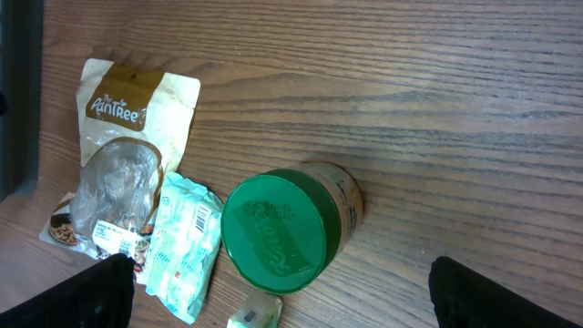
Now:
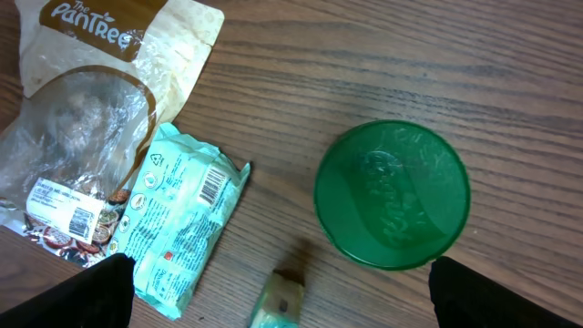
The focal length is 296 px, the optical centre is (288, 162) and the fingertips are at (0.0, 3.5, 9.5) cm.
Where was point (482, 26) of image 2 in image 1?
[400, 55]
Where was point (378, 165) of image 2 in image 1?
[260, 210]
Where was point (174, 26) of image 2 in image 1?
[165, 99]
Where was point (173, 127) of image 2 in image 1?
[177, 174]
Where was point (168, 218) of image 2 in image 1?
[176, 245]
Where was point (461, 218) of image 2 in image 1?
[322, 252]
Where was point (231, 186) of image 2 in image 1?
[213, 219]
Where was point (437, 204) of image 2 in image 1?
[304, 241]
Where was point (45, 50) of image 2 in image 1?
[89, 133]
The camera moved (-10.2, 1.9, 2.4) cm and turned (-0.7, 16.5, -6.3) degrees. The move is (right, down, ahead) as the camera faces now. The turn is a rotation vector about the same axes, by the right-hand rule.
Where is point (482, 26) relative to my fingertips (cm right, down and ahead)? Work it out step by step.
Same point in image 1: (400, 55)
Lens distortion: small
With the camera's turn undone = (400, 55) rotated by (0.7, -16.5, 6.3) degrees = (321, 66)
Parallax in x = 321 - 482 = -161 px
Pixels from centre = 321 - 288 = 33 px
Depth = (focal length · move right - pixels from centre · move ahead) / parallax = (296 · (-10.2) - 33 · 2.4) / (-161) = (-3019.2 - 79.2) / (-161) = -3098.4 / (-161) = 19.2 cm
Right of the camera ≈ 12.7 cm
Down from the camera ≈ -9.0 cm
Offset = (right, down, depth) - fingertips = (12.7, -9.0, 19.2) - (0.0, 3.5, 9.5) = (12.7, -12.5, 9.7) cm
Would the fingertips close on that exact spot? no
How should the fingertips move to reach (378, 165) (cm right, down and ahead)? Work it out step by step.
Same point in image 1: (260, 210)
Lens distortion: small
With the camera's turn undone = (260, 210) rotated by (0.7, -16.5, 6.3) degrees = (164, 201)
Parallax in x = 164 - 378 = -214 px
Pixels from centre = 164 - 288 = -124 px
Depth = (focal length · move right - pixels from centre · move ahead) / parallax = (296 · (-10.2) - (-124) · 2.4) / (-214) = (-3019.2 - (-297.6)) / (-214) = -2721.6 / (-214) = 12.7 cm
Right of the camera = (x - centre x) · depth / focal length = (378 - 288) · 12.7 / 296 = 3.9 cm
Down from the camera = (y - centre y) · depth / focal length = (165 - 162) · 12.7 / 296 = 0.1 cm
Offset = (right, down, depth) - fingertips = (3.9, 0.1, 12.7) - (0.0, 3.5, 9.5) = (3.9, -3.4, 3.2) cm
Would the fingertips close on that exact spot? no
